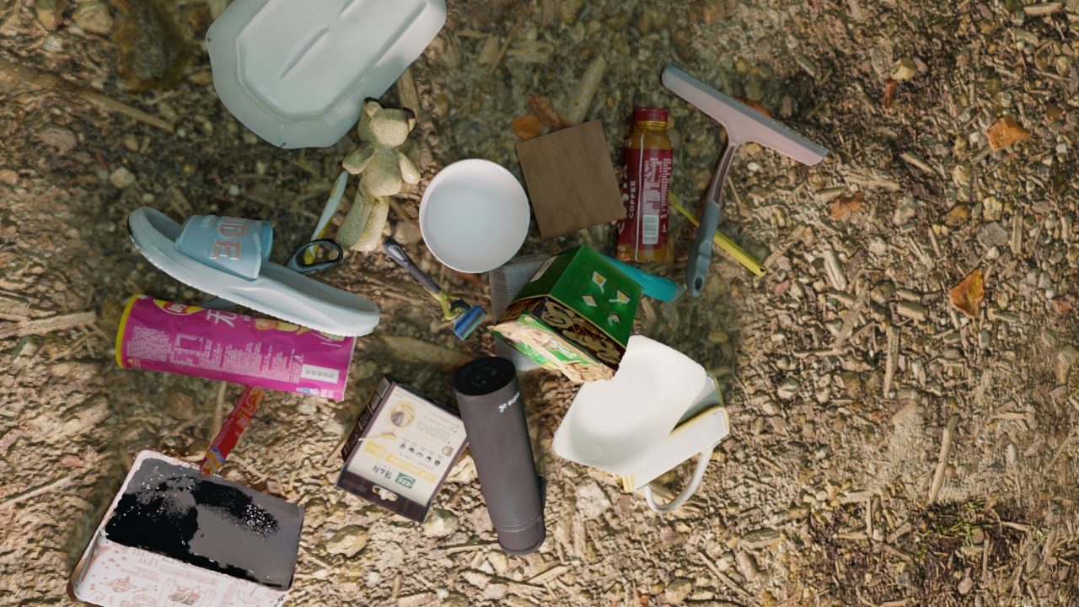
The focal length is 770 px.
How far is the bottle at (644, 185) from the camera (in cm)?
89.7
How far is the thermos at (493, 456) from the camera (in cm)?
86.9
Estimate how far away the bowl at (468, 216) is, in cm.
83.0
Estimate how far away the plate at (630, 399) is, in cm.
86.4
